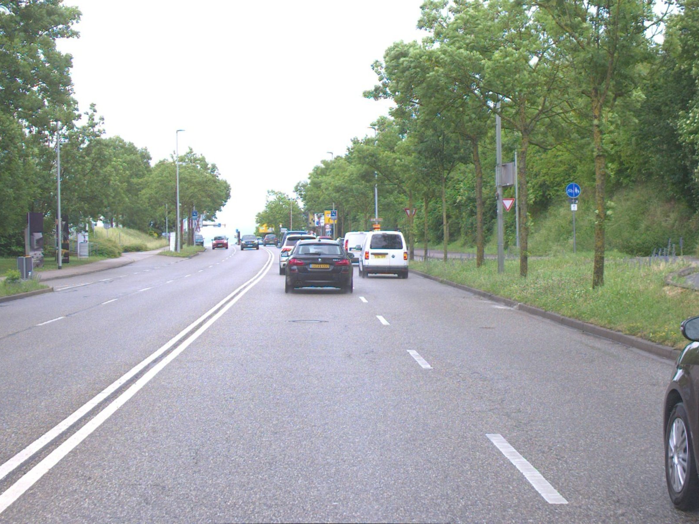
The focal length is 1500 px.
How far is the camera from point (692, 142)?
192ft

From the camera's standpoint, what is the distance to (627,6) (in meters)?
28.2

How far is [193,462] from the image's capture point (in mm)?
10321

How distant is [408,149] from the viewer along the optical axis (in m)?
68.3

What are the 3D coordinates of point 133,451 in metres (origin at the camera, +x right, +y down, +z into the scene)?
(-1.54, 1.35, 10.71)

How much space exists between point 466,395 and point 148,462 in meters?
5.14

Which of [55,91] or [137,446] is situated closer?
[137,446]

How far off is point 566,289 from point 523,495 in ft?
74.5

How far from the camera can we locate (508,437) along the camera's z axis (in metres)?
11.6

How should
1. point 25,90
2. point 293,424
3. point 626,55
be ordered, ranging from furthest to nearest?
point 25,90
point 626,55
point 293,424

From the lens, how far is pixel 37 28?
128 feet

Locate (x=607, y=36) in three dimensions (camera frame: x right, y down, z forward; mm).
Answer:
(4948, -4292, 28746)

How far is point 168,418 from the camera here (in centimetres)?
1275

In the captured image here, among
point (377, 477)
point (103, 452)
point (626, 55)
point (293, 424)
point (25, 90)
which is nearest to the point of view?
point (377, 477)

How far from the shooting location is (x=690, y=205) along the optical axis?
6215 cm

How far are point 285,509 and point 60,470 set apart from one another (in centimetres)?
195

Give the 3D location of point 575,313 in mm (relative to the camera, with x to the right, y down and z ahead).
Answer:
(4194, 949, 27888)

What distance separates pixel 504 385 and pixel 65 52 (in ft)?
82.2

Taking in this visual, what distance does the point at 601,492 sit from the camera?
359 inches

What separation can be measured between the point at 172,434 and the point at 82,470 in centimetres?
197

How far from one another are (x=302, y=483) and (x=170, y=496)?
91 centimetres

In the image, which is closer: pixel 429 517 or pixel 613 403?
pixel 429 517
